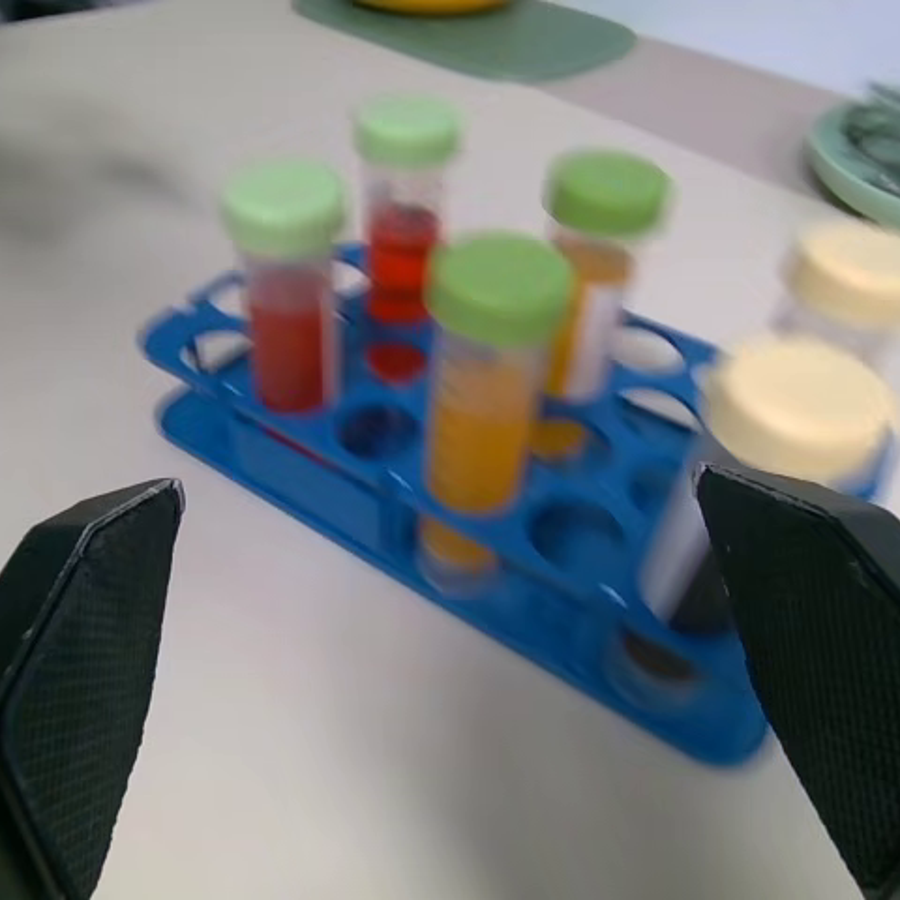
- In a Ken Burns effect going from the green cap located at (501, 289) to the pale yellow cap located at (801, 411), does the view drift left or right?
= right
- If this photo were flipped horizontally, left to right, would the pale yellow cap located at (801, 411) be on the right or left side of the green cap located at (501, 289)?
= left
